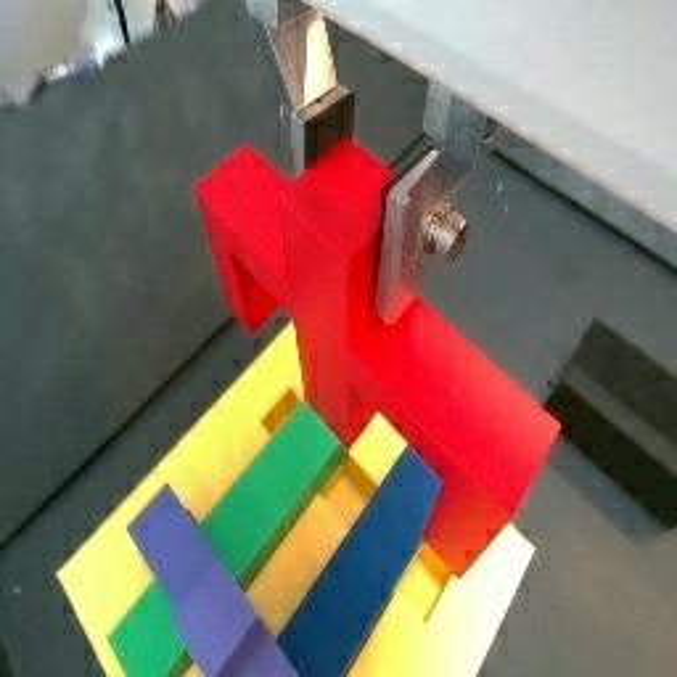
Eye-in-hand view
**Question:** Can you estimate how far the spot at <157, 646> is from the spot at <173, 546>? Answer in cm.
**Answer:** My estimate is 4.1 cm.

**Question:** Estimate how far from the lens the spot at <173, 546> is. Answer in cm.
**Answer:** I'd say 24.1 cm.

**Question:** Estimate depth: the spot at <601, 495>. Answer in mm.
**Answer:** Looks like 353 mm.

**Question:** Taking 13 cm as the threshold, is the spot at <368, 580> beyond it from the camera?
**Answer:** yes

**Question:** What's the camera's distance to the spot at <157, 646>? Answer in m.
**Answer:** Around 0.233 m.

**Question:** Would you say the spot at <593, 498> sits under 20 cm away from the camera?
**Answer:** no

